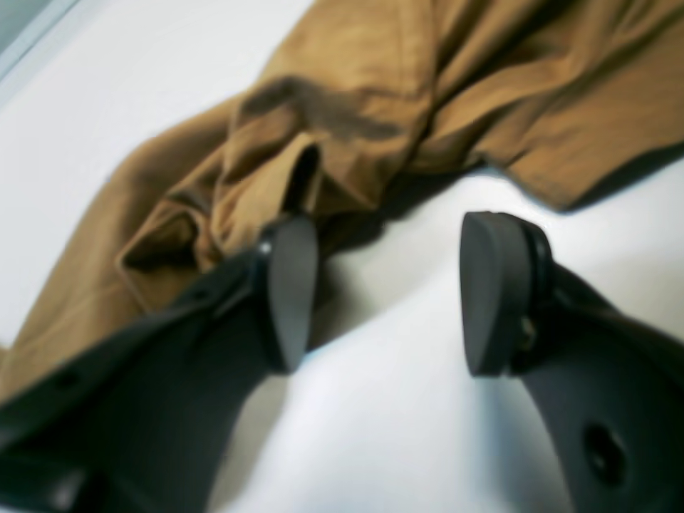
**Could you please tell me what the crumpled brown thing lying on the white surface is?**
A piece of fabric

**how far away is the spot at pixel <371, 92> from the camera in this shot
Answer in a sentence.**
The camera is separated from the spot at pixel <371, 92> by 0.153 metres.

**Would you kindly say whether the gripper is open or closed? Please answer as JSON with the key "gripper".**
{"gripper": "open"}

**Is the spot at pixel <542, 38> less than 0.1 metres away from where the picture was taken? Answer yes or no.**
no

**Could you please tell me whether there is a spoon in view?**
No, there isn't.

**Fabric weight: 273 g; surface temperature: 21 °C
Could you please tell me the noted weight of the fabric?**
273 g

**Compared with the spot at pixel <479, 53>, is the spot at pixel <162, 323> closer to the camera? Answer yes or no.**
yes

